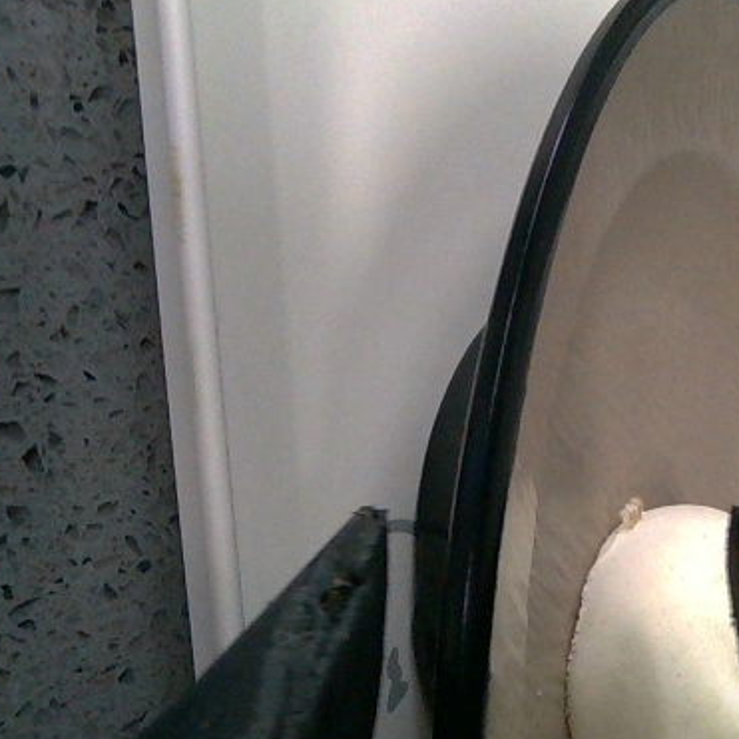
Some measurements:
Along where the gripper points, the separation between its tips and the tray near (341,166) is 5.3 cm.
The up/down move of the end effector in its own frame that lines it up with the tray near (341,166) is 3.1 cm up.
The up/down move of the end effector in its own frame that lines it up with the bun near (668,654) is 4.2 cm down.
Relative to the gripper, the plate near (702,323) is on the right.
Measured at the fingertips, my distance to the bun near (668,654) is 5.1 cm.
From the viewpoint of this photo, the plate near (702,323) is 20.0 cm away.
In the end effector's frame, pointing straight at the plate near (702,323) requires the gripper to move down.
